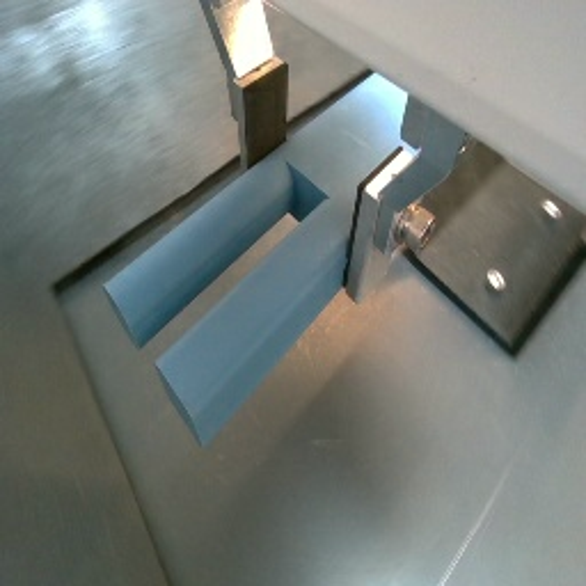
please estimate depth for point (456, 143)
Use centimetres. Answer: 9.7 centimetres.
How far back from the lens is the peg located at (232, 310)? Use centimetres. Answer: 11.8 centimetres.
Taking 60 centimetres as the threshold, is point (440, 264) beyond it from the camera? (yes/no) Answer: No.
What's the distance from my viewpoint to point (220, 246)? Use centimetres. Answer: 14.0 centimetres.
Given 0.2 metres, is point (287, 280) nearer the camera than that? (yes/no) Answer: Yes.
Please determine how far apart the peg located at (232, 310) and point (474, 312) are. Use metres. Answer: 0.177 metres.
